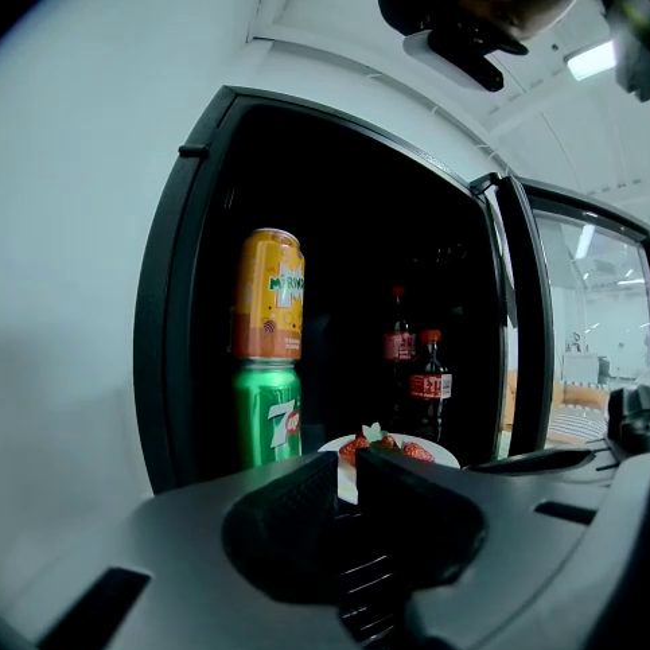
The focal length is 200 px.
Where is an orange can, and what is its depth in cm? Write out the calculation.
Location: (268, 302)
Opposite edges: (237, 293), (302, 295)
Span in the image = sqrt((302 - 237)**2 + (295 - 293)**2) = 65 px
Physical span ~ 5.0 cm
Distance = focal length * physical span / span in the image = 200 * 5.0 / 65 = 15.4 cm
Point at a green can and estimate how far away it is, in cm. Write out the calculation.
Location: (265, 386)
Opposite edges: (237, 415), (299, 410)
Span in the image = sqrt((299 - 237)**2 + (415 - 410)**2) = 62 px
Physical span ~ 4.8 cm
Distance = focal length * physical span / span in the image = 200 * 4.8 / 62 = 15.5 cm
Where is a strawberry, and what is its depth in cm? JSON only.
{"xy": [349, 448], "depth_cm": 20.0}
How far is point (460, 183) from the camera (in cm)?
20.7
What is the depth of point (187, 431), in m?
0.093
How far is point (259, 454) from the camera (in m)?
0.137
